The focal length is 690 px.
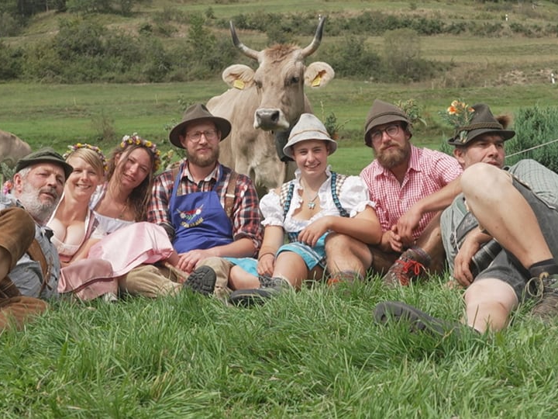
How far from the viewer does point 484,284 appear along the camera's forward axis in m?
3.98

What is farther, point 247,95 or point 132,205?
point 247,95

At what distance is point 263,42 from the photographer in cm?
7404

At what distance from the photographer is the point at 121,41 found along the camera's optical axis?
6942cm

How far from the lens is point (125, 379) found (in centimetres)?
303

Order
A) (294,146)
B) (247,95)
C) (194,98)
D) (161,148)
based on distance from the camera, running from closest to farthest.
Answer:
(294,146) < (247,95) < (161,148) < (194,98)

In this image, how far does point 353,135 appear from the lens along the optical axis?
35.4 m

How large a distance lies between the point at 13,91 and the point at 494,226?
56213 millimetres

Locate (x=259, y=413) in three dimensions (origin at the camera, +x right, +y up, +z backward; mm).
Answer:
(-82, -849, -2868)

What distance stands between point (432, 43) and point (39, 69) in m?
42.0

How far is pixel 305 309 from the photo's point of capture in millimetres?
3942

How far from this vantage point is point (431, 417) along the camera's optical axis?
8.44ft

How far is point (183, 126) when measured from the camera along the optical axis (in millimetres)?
5808

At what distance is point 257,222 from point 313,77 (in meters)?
3.31

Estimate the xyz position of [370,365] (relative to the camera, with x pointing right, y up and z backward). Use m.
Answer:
(0.42, -0.73, -3.22)

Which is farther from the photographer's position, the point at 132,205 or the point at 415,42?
the point at 415,42

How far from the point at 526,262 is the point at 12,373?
2817mm

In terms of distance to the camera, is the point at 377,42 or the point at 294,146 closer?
the point at 294,146

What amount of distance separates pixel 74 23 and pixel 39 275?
81180mm

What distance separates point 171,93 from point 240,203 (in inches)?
1895

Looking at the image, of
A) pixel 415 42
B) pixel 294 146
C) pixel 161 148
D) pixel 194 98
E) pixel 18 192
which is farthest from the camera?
pixel 415 42

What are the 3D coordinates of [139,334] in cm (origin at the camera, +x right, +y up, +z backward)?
(-71, -63, -348)

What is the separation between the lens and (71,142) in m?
34.1
